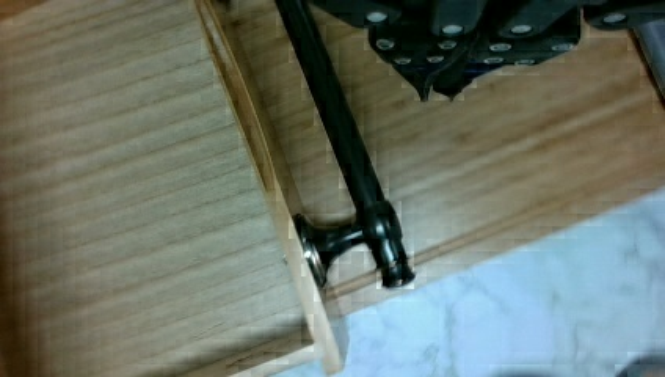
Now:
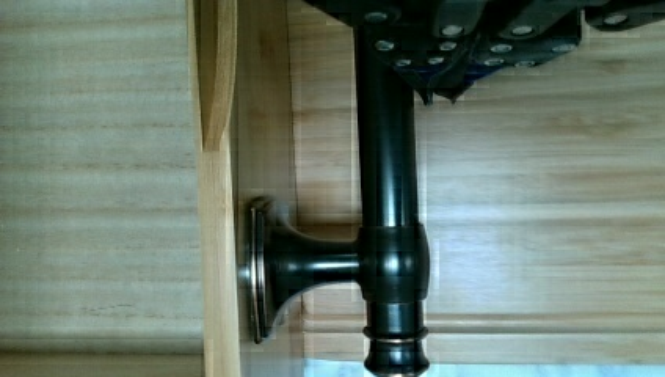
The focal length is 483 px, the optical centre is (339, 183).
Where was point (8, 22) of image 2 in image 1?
[28, 191]
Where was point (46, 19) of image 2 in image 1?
[54, 182]
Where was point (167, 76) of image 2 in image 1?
[144, 192]
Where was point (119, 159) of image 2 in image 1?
[127, 253]
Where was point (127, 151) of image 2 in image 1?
[131, 246]
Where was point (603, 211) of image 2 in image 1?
[423, 185]
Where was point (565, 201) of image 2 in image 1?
[401, 187]
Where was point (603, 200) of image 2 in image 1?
[421, 179]
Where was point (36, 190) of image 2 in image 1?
[76, 293]
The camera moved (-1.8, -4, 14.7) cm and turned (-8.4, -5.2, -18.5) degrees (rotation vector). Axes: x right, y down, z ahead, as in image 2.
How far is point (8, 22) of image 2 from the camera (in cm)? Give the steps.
Same point in image 1: (28, 191)
Lens distortion: small
With the camera's turn undone = (28, 191) rotated by (8.4, 5.2, 18.5) degrees = (104, 33)
Shift in x = 104 − 8 = 96 px
Pixels from centre = 104 − 339 = -235 px
Depth = (focal length × move right − pixels from centre × move ahead) ÷ shift = (483 × (-1.8) − (-235) × 14.7) ÷ 96 = (-869.4 − (-3454.5)) ÷ 96 = 2585.1 ÷ 96 = 26.9 cm
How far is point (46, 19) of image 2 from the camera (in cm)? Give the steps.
Same point in image 1: (54, 182)
Lens distortion: small
With the camera's turn undone = (54, 182) rotated by (8.4, 5.2, 18.5) degrees = (129, 32)
Shift in x = 129 − 46 = 83 px
Pixels from centre = 129 − 339 = -210 px
Depth = (focal length × move right − pixels from centre × move ahead) ÷ shift = (483 × (-1.8) − (-210) × 14.7) ÷ 83 = (-869.4 − (-3087)) ÷ 83 = 2217.6 ÷ 83 = 26.7 cm
